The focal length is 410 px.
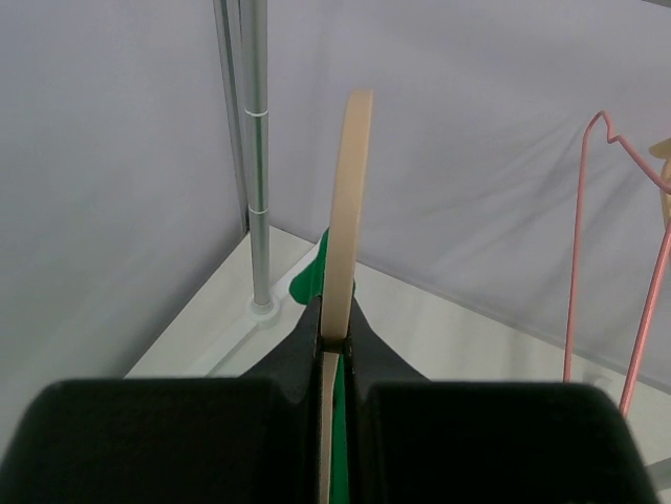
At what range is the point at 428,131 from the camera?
20.75 inches

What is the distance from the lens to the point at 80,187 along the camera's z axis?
417 mm

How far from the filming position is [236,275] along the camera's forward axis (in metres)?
0.713

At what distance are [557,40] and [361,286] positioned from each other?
0.456 m

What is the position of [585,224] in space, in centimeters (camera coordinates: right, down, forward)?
(31.9, -4.0, 52.6)

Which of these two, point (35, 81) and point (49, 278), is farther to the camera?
point (49, 278)

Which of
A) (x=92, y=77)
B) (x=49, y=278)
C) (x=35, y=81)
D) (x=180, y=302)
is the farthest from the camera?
(x=180, y=302)

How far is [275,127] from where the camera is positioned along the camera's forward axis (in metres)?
0.631

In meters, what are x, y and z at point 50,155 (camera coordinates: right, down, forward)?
(-0.265, -0.091, 0.372)

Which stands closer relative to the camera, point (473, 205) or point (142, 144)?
point (142, 144)

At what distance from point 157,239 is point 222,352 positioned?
187 mm

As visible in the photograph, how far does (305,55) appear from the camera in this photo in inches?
20.73

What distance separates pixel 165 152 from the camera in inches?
20.38

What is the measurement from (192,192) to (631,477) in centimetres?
63.5

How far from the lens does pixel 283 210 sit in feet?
2.497

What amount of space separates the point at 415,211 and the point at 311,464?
58.8 centimetres

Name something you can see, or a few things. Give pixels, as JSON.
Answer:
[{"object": "hanger", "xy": [348, 198]}]

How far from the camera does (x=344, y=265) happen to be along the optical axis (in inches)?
3.96
